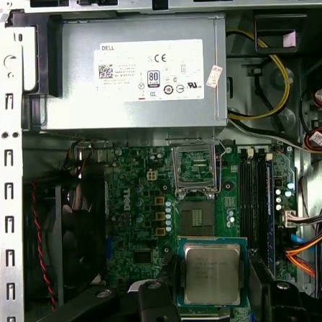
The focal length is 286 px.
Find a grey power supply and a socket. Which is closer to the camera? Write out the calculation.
Grey power supply: at (135, 71), depth ≈ 20.1 cm
Socket: at (197, 217), depth ≈ 33.8 cm
Depths: 20.1 < 33.8
Closer to the camera: grey power supply
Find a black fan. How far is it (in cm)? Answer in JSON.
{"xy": [68, 222], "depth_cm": 22.0}
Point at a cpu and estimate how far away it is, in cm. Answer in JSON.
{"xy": [212, 273], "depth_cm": 15.1}
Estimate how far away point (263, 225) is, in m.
0.328
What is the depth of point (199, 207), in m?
0.337
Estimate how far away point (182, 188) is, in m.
0.335
